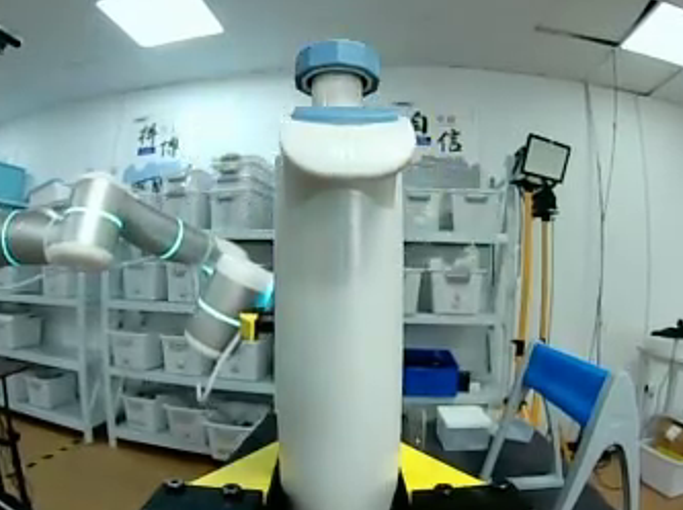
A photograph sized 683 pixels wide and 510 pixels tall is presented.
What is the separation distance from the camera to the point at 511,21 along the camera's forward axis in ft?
7.02

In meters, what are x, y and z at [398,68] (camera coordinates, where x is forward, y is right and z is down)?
(2.827, 0.399, -1.316)

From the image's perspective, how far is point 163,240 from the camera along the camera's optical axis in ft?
2.87

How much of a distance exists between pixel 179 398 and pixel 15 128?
317.1 centimetres

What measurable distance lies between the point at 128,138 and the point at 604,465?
411.5cm

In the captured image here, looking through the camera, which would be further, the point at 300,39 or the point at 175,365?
the point at 300,39

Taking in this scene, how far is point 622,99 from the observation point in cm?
265.0

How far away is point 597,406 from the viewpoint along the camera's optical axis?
14.90 inches

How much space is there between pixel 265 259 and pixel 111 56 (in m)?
1.86

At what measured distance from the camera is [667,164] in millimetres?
2570

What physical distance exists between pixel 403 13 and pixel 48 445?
3.46 m

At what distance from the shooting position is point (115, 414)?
2494 mm

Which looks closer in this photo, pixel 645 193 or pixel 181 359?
pixel 181 359

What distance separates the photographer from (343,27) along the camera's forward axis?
2391 millimetres

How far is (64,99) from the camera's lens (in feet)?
10.01

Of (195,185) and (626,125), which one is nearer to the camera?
(195,185)

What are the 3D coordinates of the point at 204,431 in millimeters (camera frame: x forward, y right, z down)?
(2247, -793, 1000)
